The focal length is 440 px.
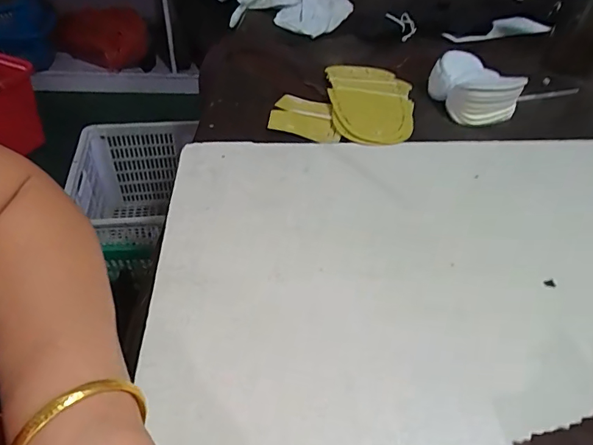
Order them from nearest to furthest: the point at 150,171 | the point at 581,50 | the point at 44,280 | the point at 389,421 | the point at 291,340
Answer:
1. the point at 44,280
2. the point at 389,421
3. the point at 291,340
4. the point at 581,50
5. the point at 150,171

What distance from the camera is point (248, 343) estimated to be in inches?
11.65

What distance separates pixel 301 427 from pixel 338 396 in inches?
1.20

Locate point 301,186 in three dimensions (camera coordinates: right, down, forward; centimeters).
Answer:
(0.5, -3.4, 42.0)

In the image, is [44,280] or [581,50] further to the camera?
[581,50]

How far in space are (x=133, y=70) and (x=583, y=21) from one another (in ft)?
6.10

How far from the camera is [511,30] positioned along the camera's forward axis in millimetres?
825

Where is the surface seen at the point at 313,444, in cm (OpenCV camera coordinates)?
(1.0, 12.8, 25.5)

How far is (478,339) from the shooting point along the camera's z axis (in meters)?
0.31

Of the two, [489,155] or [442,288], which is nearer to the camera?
[442,288]

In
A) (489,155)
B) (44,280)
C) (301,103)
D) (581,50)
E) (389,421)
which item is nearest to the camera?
(44,280)

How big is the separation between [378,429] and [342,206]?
198 millimetres

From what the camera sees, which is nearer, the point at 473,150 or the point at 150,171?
the point at 473,150

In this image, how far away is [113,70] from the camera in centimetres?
205.0

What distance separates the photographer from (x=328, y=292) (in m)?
0.33

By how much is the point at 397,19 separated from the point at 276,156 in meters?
0.44

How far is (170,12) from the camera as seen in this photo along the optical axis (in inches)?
75.63

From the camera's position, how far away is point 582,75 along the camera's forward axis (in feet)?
2.31

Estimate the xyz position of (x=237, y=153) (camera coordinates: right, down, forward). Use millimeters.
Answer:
(-62, -73, 460)

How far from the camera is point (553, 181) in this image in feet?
1.54

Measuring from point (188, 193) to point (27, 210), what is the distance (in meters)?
0.16

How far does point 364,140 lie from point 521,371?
0.28 m

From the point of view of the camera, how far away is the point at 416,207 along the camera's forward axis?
0.43 m
